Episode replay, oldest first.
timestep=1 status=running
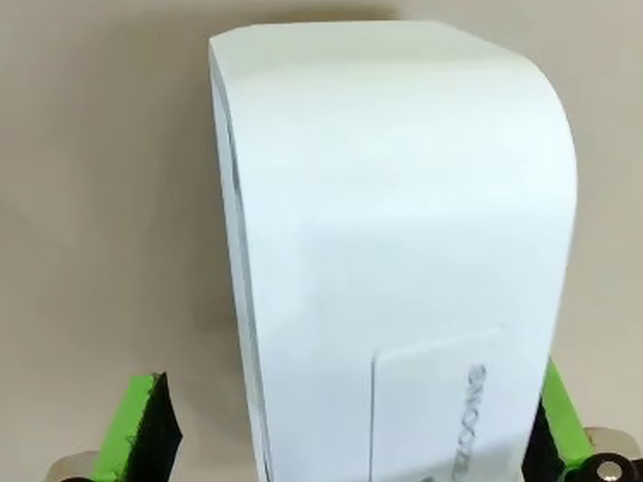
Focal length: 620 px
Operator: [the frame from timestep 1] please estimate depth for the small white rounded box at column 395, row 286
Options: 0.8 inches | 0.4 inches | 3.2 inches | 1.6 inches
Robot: 3.2 inches
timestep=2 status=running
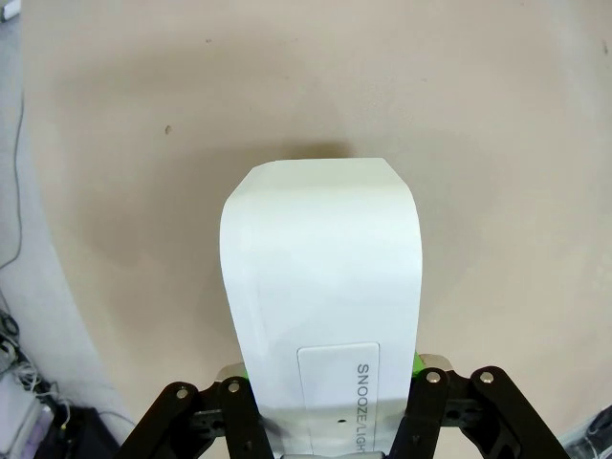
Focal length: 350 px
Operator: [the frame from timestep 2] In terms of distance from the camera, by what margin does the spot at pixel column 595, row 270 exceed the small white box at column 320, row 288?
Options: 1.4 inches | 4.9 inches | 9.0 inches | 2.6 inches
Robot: 4.9 inches
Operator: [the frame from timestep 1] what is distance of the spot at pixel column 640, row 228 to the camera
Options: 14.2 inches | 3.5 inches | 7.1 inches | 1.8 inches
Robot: 7.1 inches
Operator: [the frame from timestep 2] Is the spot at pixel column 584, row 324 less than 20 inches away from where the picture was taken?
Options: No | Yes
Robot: Yes
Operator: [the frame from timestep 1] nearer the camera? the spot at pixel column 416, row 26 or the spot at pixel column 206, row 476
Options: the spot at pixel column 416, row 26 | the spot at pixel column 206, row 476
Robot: the spot at pixel column 416, row 26
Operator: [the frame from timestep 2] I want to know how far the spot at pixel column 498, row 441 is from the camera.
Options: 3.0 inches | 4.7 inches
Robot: 3.0 inches
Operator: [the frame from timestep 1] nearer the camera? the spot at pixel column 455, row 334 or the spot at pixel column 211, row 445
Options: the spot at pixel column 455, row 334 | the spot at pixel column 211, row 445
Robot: the spot at pixel column 455, row 334
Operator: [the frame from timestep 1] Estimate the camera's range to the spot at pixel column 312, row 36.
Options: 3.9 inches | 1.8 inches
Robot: 3.9 inches
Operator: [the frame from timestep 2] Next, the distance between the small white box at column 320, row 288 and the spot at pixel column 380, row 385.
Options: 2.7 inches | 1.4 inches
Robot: 1.4 inches
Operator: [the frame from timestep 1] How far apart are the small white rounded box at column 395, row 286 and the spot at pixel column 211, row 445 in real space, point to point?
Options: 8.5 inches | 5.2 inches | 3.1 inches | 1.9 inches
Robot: 5.2 inches
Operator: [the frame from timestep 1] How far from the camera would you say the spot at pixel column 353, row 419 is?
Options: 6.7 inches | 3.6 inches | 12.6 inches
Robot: 3.6 inches
